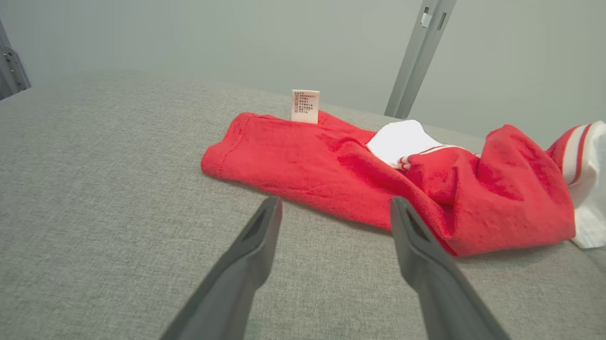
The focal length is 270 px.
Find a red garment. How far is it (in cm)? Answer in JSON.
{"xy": [491, 201], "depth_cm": 18.6}
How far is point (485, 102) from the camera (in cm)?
70.0
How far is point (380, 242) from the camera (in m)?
0.202
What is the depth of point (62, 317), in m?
0.130
